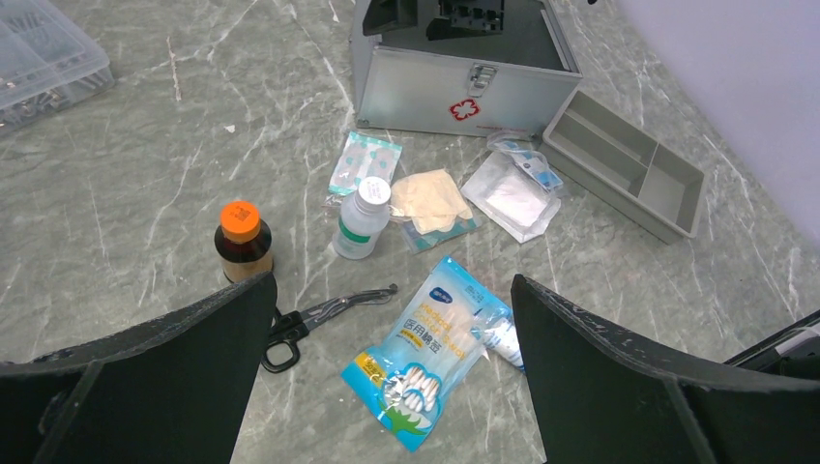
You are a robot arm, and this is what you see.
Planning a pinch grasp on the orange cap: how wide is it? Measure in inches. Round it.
1 inch

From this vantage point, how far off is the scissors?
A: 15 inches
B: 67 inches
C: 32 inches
A

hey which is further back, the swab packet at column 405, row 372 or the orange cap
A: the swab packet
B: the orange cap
A

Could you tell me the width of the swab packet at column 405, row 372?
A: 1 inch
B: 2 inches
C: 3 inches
C

